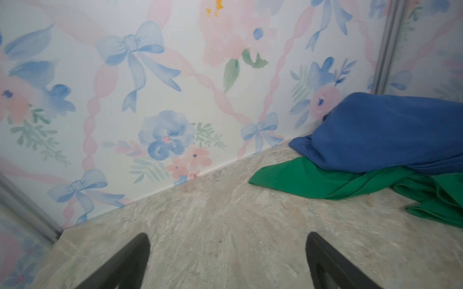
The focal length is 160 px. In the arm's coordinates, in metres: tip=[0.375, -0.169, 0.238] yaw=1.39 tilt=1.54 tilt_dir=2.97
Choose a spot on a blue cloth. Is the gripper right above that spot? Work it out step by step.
Blue cloth: pixel (378, 131)
Spot straight below the gripper: below the image
Offset right in the image ≈ 0.311 m
Offset up in the image ≈ 0.258 m
Image right, in the arm's axes = (cos(yaw), sin(yaw)) = (cos(1.39), sin(1.39)) = (0.180, 0.984)
Image up, in the arm's axes = (-sin(yaw), cos(yaw)) = (-0.984, 0.180)
Move = offset right × image right + offset up × image up = 0.311 × (0.180, 0.984) + 0.258 × (-0.984, 0.180) = (-0.198, 0.352) m
New position = tip + move = (0.375, -0.169) + (-0.198, 0.352) = (0.177, 0.183) m
Distance to move = √((-0.198)² + 0.352²) = 0.404 m
Lined up (within 0.02 m)? 0.404 ≥ 0.02, so no
